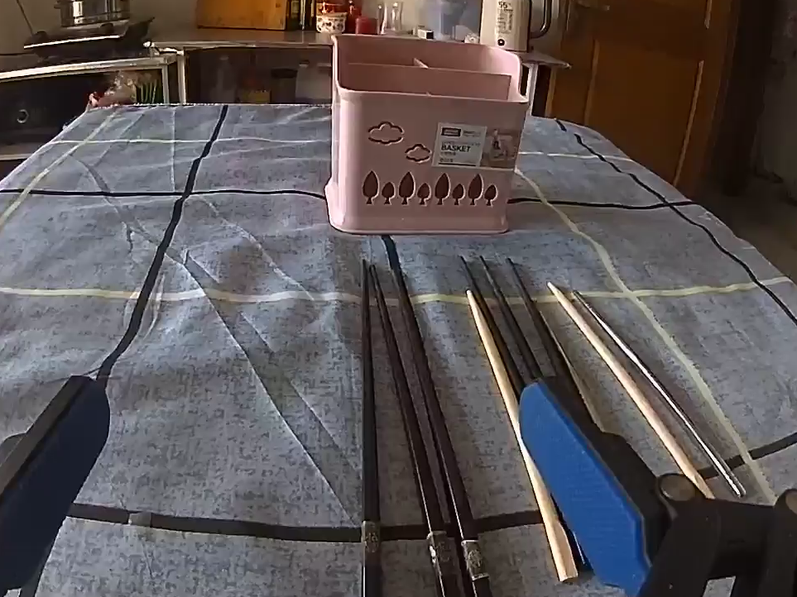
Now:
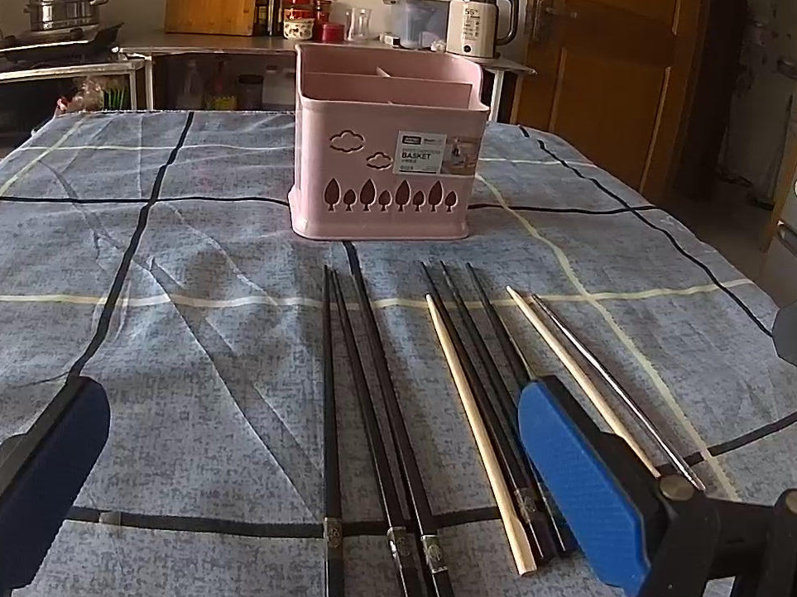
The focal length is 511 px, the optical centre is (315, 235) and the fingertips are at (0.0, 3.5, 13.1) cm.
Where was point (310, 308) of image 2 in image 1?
[349, 303]
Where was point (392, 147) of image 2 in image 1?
[431, 139]
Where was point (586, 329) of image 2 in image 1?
[628, 327]
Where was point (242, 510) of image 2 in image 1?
[278, 512]
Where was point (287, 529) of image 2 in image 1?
[324, 533]
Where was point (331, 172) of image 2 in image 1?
[369, 165]
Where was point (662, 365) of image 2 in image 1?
[703, 364]
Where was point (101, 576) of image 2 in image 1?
[128, 579]
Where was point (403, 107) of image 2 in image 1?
[442, 99]
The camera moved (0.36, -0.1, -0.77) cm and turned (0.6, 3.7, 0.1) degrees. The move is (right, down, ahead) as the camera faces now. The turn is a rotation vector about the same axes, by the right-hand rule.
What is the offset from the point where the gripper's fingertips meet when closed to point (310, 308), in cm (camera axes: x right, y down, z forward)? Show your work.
Match in image 1: (349, 303)
Lens distortion: small
Without the rotation = (349, 303) rotated by (-0.6, -3.7, -0.1) degrees = (316, 308)
Disparity in x = 316 - 310 = 6 px, too small to triangulate
Depth: about 31.3 cm
Right of the camera = (x - centre x) * depth / focal length = (310 - 315) * 31.3 / 511 = -0.3 cm
Down from the camera = (y - centre y) * depth / focal length = (308 - 235) * 31.3 / 511 = 4.5 cm
From the fingertips = (right, down, depth) - fingertips = (-0.3, 4.5, 31.3) - (0.0, 3.5, 13.1) = (-0.3, 1.0, 18.2) cm
Would closing now pinch that exact spot? no
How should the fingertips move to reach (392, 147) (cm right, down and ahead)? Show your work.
Match in image 1: (431, 139)
Lens distortion: small
Without the rotation = (431, 139) rotated by (-0.6, -3.7, -0.1) degrees = (396, 146)
Disparity in x = 396 - 392 = 4 px, too small to triangulate
Depth: about 37.4 cm
Right of the camera = (x - centre x) * depth / focal length = (392 - 315) * 37.4 / 511 = 5.6 cm
Down from the camera = (y - centre y) * depth / focal length = (147 - 235) * 37.4 / 511 = -6.4 cm
From the fingertips = (right, down, depth) - fingertips = (5.6, -6.4, 37.4) - (0.0, 3.5, 13.1) = (5.6, -9.9, 24.3) cm
Would closing now pinch that exact spot? no
